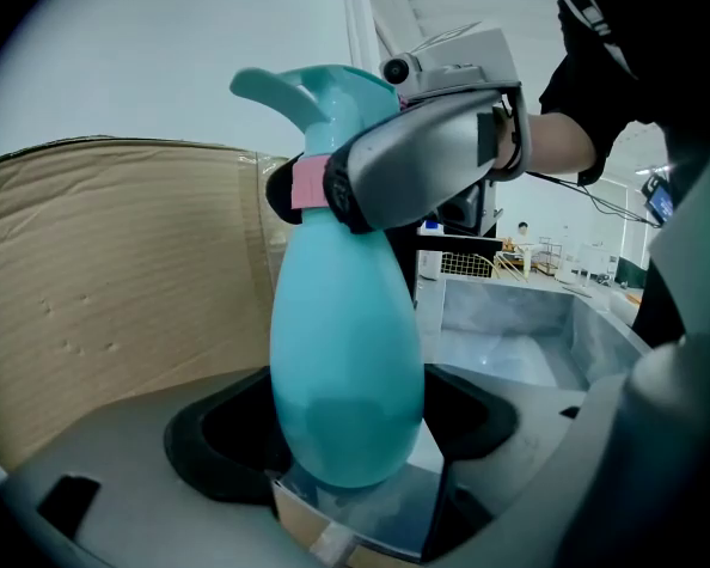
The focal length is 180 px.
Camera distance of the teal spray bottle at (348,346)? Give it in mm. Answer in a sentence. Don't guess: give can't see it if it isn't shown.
Measured from the camera, the teal spray bottle at (348,346) is 52mm away.
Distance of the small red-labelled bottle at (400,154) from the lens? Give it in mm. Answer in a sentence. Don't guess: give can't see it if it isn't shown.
can't see it
